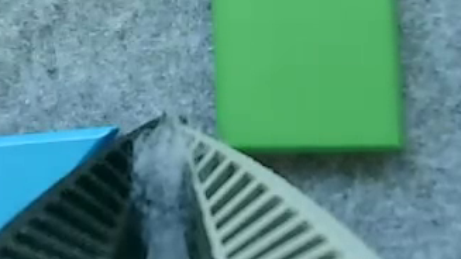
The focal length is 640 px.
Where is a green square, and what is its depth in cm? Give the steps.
Position in the image: (308, 48)
Endpoints: (216, 64), (397, 56)
Span in pixels = √((397 − 216)² + (64 − 56)²) = 181 px
True span ≈ 3.4 cm
Distance from the camera = focal length × true span ÷ span in pixels = 640 × 3.4 ÷ 181 = 12.0 cm
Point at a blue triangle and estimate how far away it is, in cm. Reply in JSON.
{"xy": [6, 172], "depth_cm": 12.9}
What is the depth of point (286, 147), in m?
0.12
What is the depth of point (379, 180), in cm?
12.6
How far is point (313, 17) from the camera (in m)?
0.12
